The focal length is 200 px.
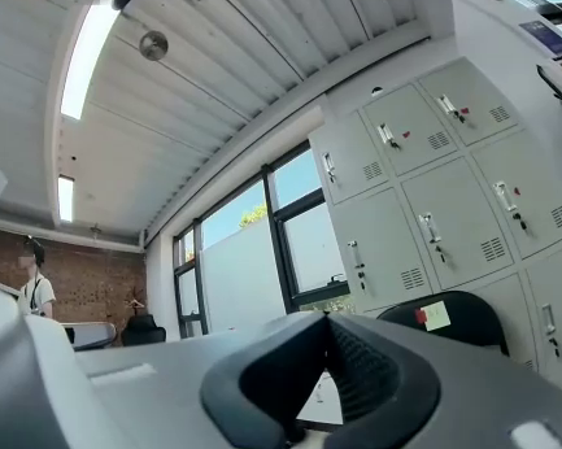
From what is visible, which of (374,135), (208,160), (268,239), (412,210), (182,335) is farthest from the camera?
(182,335)

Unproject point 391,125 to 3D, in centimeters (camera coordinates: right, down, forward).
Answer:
(44.3, -42.0, 66.8)

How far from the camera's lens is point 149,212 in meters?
3.333

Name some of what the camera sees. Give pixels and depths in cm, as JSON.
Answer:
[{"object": "lockers", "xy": [454, 188], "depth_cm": 48.3}, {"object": "chair", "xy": [462, 318], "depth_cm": 37.9}]

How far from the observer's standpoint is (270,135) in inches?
74.30

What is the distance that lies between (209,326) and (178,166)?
2143 millimetres

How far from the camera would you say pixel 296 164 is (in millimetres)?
2035

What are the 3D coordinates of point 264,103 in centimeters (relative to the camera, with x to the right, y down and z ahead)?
(-21.6, -121.5, 181.4)

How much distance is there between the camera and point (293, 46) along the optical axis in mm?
1281

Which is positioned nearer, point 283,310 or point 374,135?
point 374,135

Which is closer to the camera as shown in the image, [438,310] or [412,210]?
[438,310]

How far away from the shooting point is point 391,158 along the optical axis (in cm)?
65.1

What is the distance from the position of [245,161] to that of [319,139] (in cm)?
141.6

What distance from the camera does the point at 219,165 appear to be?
230.8 cm

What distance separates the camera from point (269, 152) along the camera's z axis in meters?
2.065

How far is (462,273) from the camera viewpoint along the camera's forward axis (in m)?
0.435

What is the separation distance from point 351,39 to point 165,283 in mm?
4179

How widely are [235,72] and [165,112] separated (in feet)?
2.631
